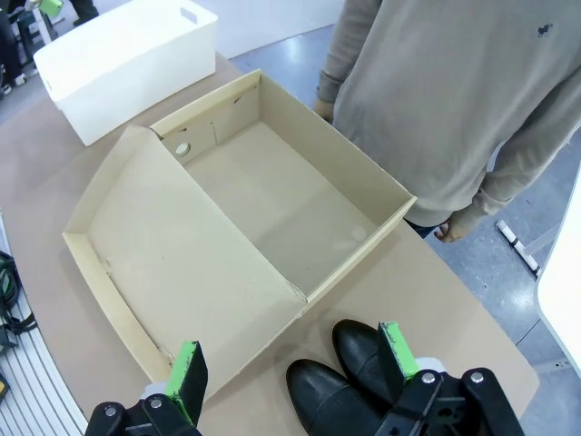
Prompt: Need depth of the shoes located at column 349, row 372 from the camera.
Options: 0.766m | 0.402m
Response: 0.402m

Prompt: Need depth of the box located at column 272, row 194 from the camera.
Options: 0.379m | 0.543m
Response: 0.543m

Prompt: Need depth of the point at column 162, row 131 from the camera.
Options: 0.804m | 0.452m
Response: 0.452m

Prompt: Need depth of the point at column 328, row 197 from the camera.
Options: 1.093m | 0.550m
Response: 0.550m

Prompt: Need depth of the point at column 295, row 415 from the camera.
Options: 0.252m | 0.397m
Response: 0.397m

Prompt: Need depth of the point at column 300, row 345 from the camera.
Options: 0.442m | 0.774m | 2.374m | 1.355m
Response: 0.442m

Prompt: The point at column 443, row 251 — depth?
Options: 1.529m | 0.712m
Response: 1.529m

